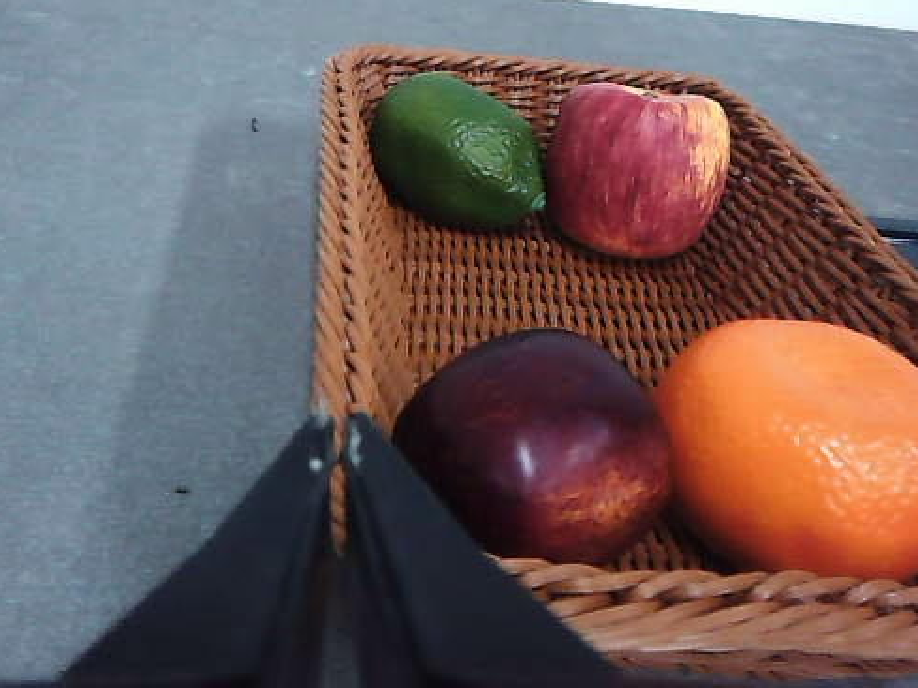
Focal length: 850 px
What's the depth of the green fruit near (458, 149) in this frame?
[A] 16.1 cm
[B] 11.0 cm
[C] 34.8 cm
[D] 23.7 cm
C

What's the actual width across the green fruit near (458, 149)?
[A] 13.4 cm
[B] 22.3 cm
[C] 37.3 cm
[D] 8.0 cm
D

